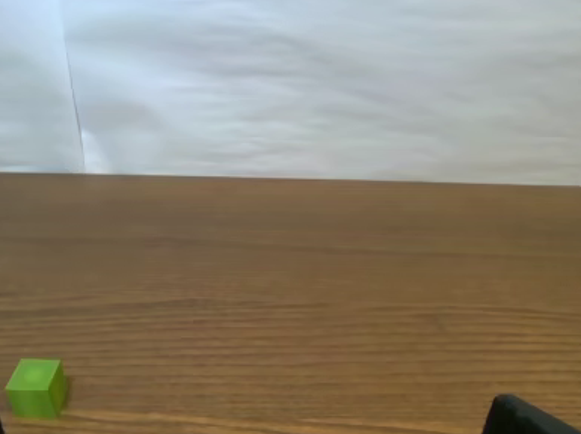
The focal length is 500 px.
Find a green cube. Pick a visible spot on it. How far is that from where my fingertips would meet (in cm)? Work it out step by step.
Where the fingertips would meet: at (240, 420), depth ≈ 9.9 cm
Green cube: at (38, 383), depth ≈ 29.7 cm
Forward = object depth - fingertip depth = 29.7 - 9.9 = 19.8 cm
Right of the fingertips ≈ -12.1 cm
Down from the fingertips ≈ 3.9 cm
Straight-line distance = sqrt(forward^2 + right^2 + down^2) = sqrt(19.8^2 + (-12.1)^2 + 3.9^2) = 23.5 cm
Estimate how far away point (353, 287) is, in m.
0.434
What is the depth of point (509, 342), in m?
0.373
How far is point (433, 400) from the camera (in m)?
0.325
